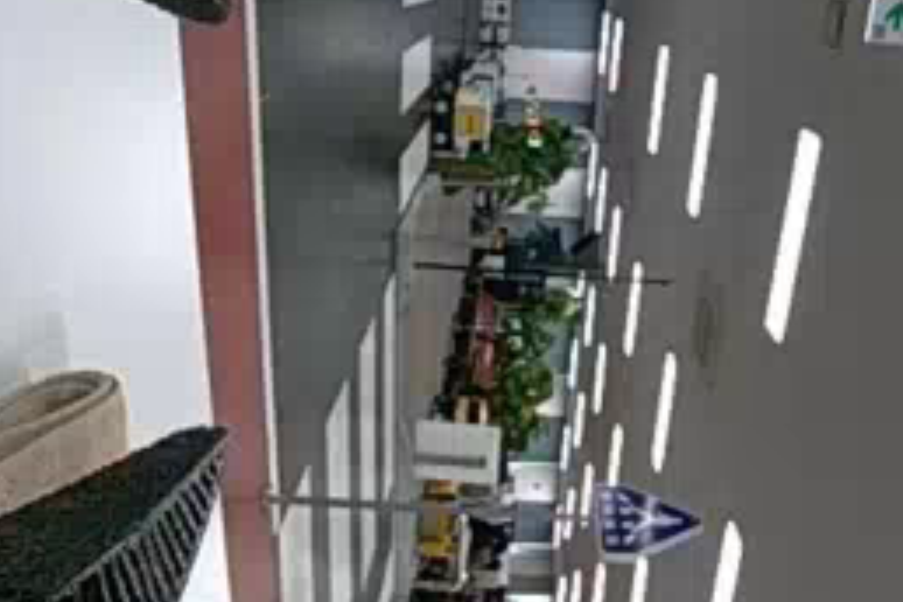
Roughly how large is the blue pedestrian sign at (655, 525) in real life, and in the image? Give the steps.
True span ≈ 48.7 cm
Opposite edges: (596, 525), (698, 525)
Span in the image = 698 - 596 = 102 px
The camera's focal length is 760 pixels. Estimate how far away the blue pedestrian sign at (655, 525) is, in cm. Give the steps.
Depth = focal length × true span / span in the image = 760 × 48.7 / 102 = 362.9 cm
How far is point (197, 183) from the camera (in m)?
2.574
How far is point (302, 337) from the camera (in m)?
4.036
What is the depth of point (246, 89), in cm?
300.4
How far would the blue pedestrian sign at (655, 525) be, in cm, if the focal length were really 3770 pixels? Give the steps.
Depth = focal length × true span / span in the image = 3770 × 48.7 / 102 = 1800.0 cm
